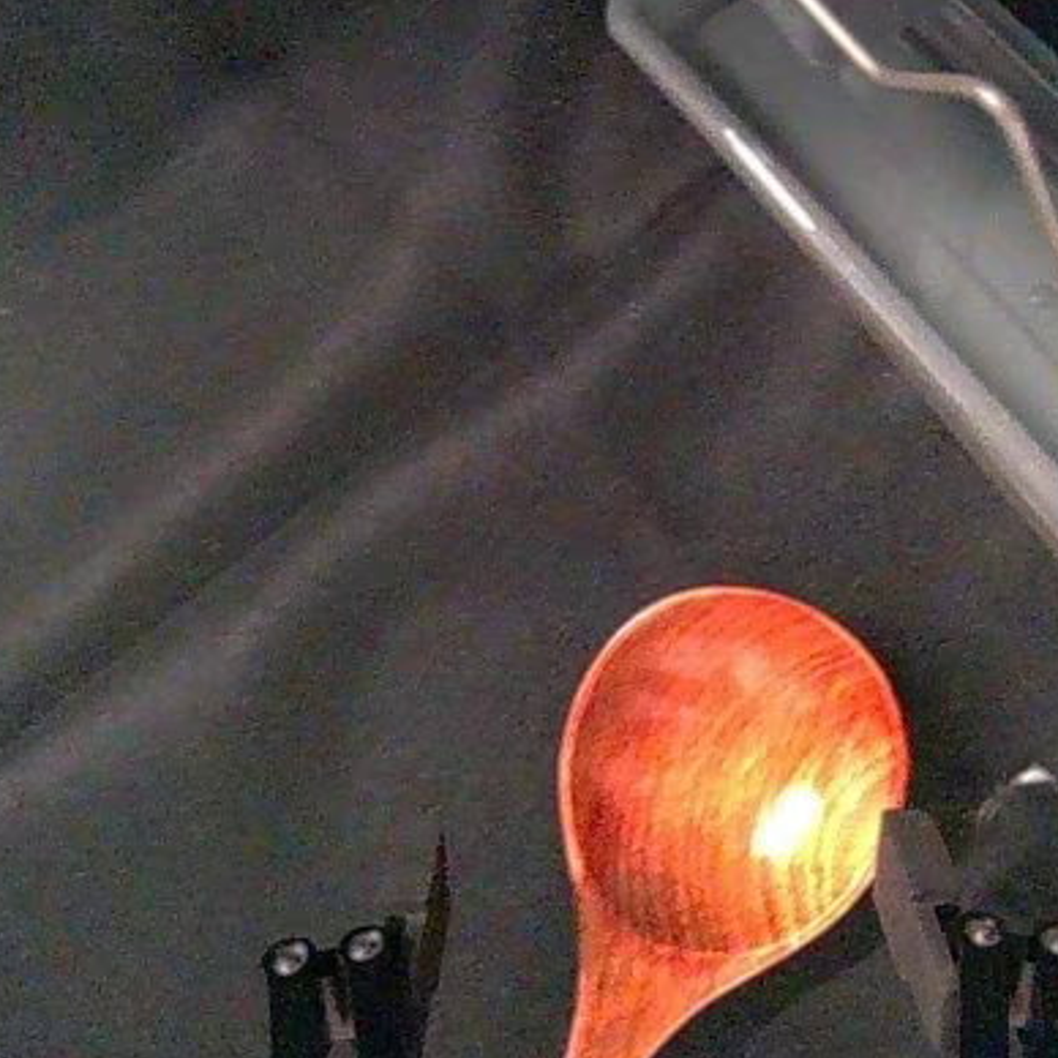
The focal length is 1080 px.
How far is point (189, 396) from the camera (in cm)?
25.8
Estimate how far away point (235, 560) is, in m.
0.24
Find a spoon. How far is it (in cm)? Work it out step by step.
Pixel: (734, 740)
Endpoints: (733, 590), (733, 985)
Span in pixels = 985 - 590 = 395 px
True span ≈ 6.9 cm
Depth = focal length * true span / span in pixels = 1080 * 6.9 / 395 = 18.9 cm
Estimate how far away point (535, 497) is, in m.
0.24
